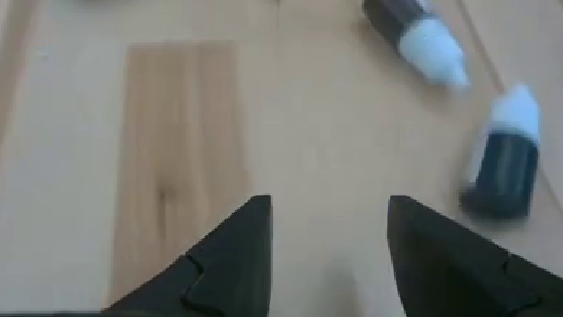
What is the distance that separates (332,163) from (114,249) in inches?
2.65

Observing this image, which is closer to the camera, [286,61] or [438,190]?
[438,190]

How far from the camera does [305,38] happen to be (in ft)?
0.564

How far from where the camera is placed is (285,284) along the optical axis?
126mm

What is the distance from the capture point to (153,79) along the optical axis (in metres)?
0.157

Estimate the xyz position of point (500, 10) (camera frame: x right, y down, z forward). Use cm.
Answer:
(9.0, -6.1, 18.8)

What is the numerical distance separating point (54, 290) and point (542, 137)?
0.510 ft

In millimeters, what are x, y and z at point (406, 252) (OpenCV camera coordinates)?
(25, 19, 94)

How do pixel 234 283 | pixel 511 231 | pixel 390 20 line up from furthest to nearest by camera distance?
pixel 390 20 → pixel 511 231 → pixel 234 283

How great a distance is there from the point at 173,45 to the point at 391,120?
81mm

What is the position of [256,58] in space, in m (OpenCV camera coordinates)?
(-0.009, -0.036, 0.165)

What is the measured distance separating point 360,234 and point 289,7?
0.307ft

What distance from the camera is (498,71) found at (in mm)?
170

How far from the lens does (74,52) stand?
0.528 ft

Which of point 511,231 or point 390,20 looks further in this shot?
point 390,20

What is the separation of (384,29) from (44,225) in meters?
0.127

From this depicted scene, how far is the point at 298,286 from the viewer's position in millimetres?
126

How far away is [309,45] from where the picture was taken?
0.559 feet

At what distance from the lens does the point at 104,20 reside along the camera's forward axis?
16.9 cm

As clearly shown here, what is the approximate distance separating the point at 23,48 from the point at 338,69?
110 millimetres

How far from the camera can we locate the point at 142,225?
131mm

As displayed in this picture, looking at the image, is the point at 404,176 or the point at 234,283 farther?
the point at 404,176

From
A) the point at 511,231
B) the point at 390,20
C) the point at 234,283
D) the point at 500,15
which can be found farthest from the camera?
the point at 500,15
